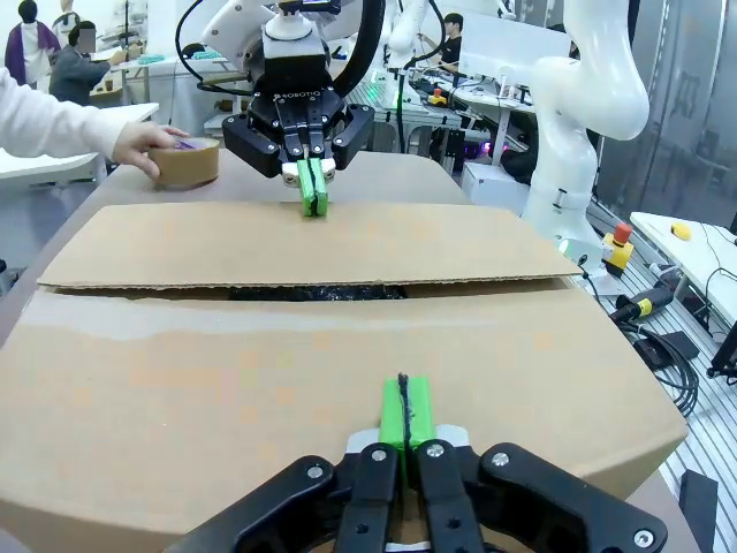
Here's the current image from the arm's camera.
Could you estimate how far the surface at (275, 203) is from the camera?
302 mm

what is distance of the surface at (82, 33) to the camera
2079 mm

Is the surface at (437, 486) in front of the surface at (294, 183), as seen from the camera? (yes/no)
yes

At what distance from the camera does the surface at (136, 70) appear?
2623 mm

Depth of the surface at (387, 114) from the viewer?
1915 mm

Judging from the image, how far is the surface at (494, 453) from the surface at (294, 183)?
245 mm

what depth is the surface at (494, 453) at
98 mm

